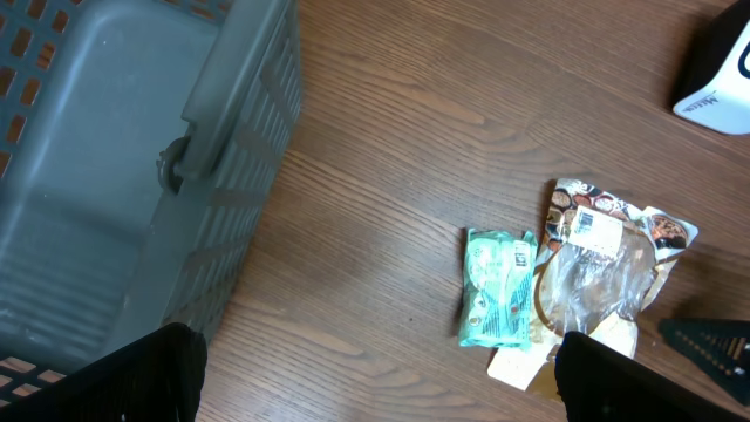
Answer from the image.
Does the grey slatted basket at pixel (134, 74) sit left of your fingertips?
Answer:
yes
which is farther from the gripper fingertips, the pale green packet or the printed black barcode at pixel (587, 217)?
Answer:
printed black barcode
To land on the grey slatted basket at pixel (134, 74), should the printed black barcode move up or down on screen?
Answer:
up
